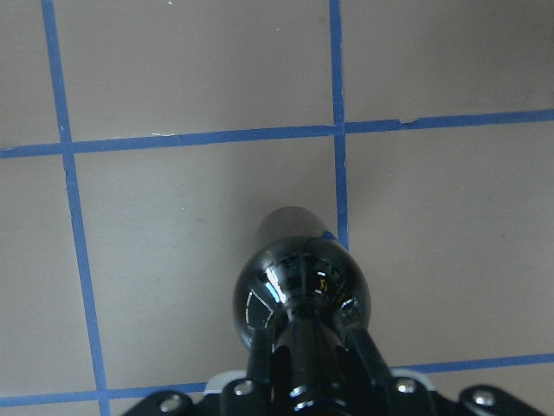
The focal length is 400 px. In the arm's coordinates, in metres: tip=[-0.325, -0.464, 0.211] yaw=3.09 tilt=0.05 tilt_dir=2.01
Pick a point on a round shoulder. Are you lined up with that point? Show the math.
Round shoulder: pixel (299, 287)
Spot straight below the gripper: (287, 236)
Gap right in the picture ≈ -0.003 m
Gap up in the picture ≈ 0.016 m (as if seen from straight overhead; perspective puts the point's pixel below the landing spot)
Picture right, in the arm's axes = (cos(yaw), sin(yaw)) = (cos(3.09), sin(3.09)) = (-0.999, 0.052)
Picture up, in the arm's axes = (-sin(yaw), cos(yaw)) = (-0.052, -0.999)
Move = gap right × picture right + gap up × picture up = -0.003 × (-0.999, 0.052) + 0.016 × (-0.052, -0.999) = (0.002, -0.016) m
New position = tip + move = (-0.325, -0.464) + (0.002, -0.016) = (-0.323, -0.480) m
Distance to move = √(0.002² + (-0.016)²) = 0.016 m
Lined up (within 0.02 m)? 0.016 < 0.02, so yes
